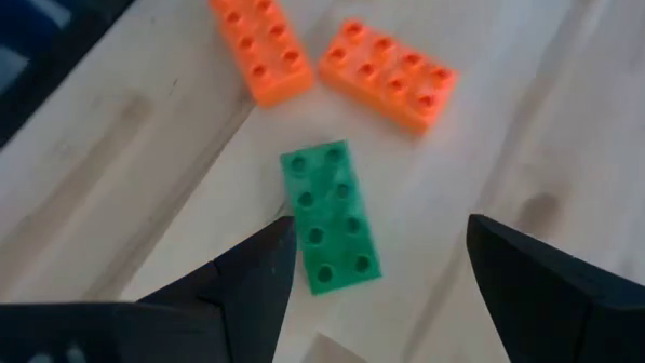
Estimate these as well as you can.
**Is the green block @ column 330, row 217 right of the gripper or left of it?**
left

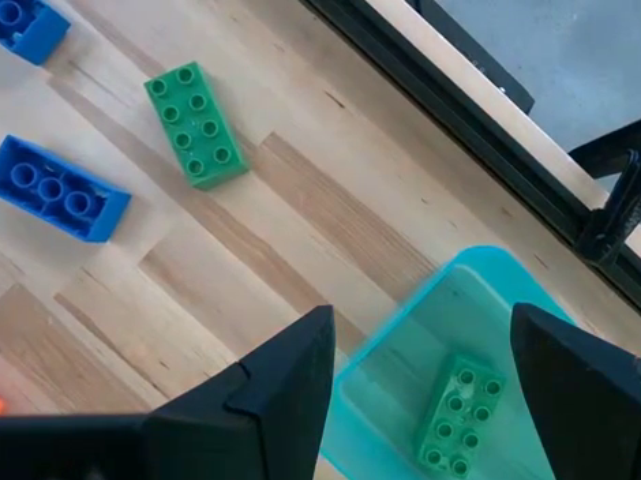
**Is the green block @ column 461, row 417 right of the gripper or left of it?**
right

